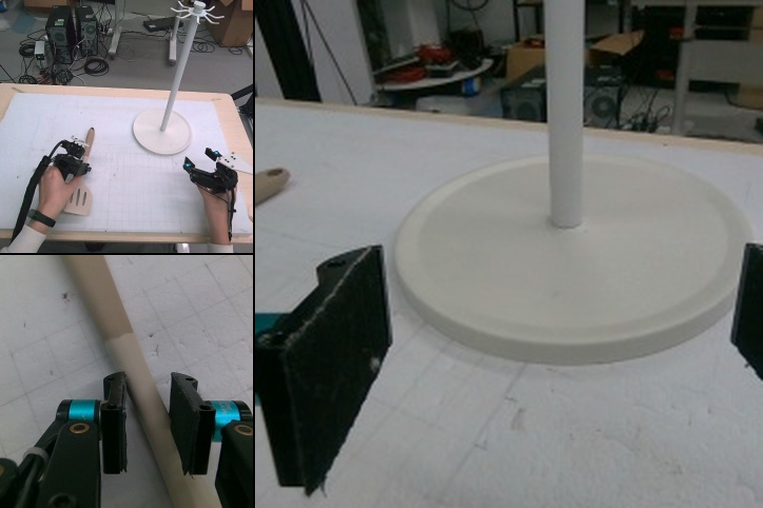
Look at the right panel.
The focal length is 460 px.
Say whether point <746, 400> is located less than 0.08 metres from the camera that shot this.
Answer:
no
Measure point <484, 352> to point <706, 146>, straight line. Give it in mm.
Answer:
279 millimetres
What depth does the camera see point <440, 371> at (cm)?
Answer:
20.3 centimetres
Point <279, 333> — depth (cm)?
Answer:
6.5 centimetres
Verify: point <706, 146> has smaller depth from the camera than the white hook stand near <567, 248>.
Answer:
no
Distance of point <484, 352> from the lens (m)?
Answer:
0.210 metres
